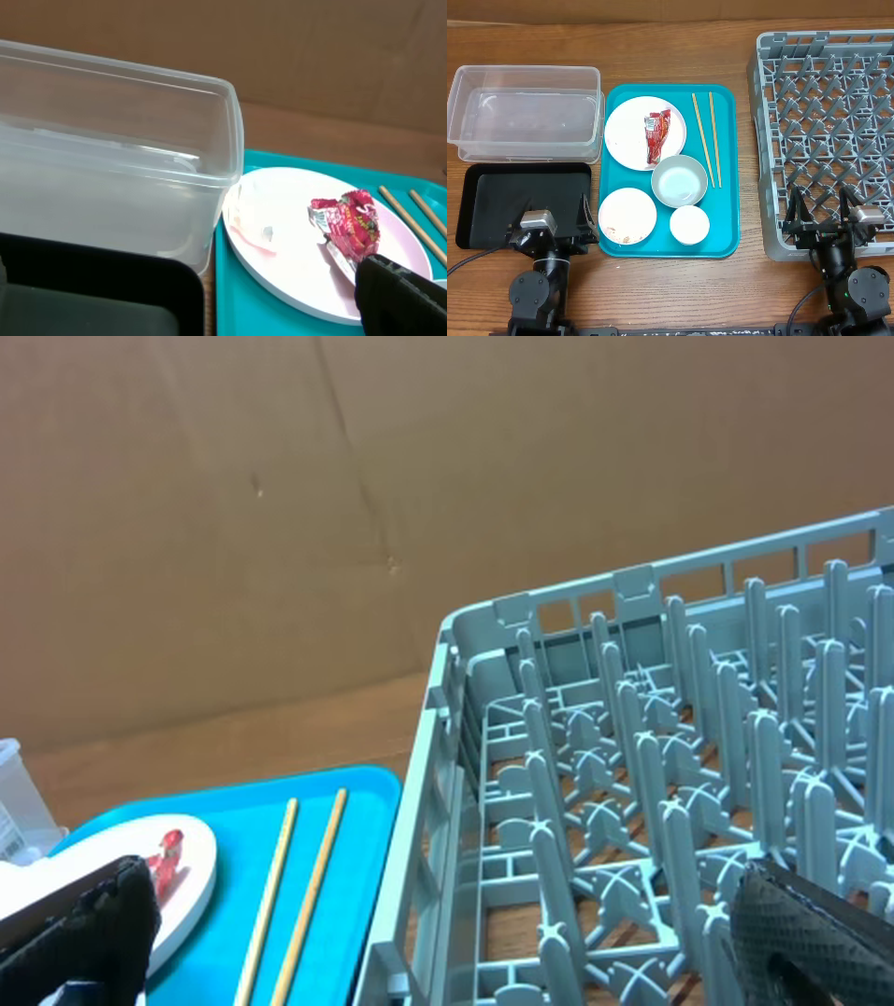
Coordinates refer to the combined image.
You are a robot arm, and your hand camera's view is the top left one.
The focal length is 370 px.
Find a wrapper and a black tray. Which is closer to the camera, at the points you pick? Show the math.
Wrapper: at (348, 221), depth ≈ 33.5 cm
Black tray: at (45, 285), depth ≈ 26.2 cm
Depths: 26.2 < 33.5
Answer: black tray
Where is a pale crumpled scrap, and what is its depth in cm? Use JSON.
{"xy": [255, 225], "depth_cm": 34.9}
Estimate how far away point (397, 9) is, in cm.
53.6
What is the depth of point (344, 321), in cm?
26.8
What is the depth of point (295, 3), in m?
0.541
